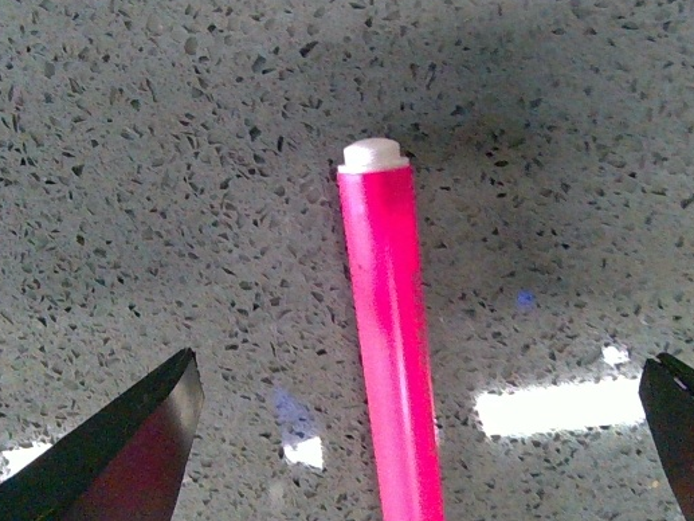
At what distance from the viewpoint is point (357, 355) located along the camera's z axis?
0.130m

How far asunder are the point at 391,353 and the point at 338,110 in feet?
0.177

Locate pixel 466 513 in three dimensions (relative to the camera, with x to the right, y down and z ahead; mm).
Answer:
(32, 67, 140)

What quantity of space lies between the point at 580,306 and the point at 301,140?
7.5cm

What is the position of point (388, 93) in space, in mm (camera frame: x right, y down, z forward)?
(9, -36, 114)

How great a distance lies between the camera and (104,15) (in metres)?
0.114

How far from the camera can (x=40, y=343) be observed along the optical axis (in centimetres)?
13.4

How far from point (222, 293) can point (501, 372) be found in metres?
0.070

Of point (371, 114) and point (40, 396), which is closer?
point (371, 114)

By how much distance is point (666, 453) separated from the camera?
0.295 feet

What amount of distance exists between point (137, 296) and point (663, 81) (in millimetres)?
128

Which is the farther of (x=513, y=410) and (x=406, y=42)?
(x=513, y=410)

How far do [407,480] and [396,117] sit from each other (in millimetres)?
82

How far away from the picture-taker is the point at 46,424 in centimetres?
14.0

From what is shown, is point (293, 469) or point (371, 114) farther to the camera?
point (293, 469)

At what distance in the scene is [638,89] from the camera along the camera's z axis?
11.1 centimetres

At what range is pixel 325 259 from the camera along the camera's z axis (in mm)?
124

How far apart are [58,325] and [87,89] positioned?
2.24 inches

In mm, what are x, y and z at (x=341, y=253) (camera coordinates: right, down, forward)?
(-1, -2, 124)

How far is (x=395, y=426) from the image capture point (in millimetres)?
120

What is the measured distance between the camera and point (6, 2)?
115 mm
